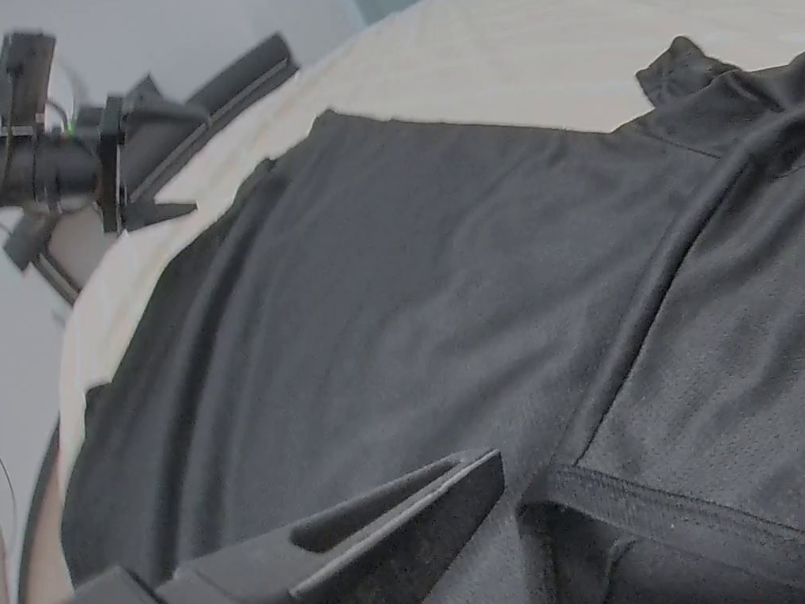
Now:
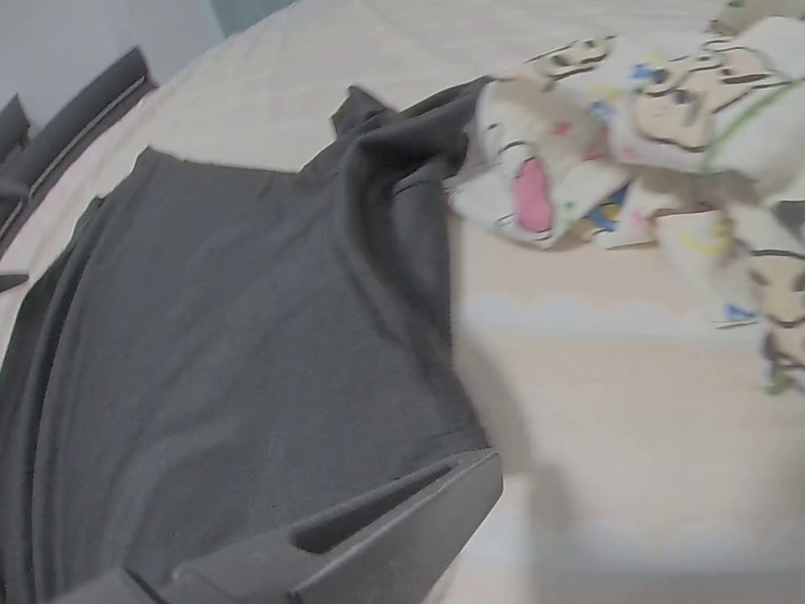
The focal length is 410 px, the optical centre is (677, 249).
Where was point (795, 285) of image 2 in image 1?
out of view
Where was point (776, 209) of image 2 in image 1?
out of view
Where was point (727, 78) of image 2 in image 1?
out of view
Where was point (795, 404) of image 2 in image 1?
out of view
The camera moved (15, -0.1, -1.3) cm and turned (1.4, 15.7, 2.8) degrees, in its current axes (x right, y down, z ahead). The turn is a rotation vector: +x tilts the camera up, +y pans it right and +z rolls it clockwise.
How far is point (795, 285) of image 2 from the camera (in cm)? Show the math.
Match in image 1: out of view, so can't triangulate
Depth: about 11.7 cm
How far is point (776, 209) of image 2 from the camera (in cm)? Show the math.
Match in image 1: out of view, so can't triangulate
Depth: about 12.3 cm
